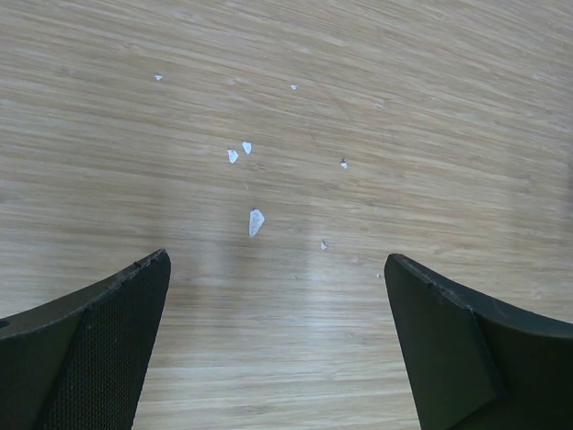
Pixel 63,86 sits 0.186 m from the camera.
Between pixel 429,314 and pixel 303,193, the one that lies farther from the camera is pixel 303,193.
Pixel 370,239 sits 0.240 m from the camera.
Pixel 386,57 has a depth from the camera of 0.255 m.
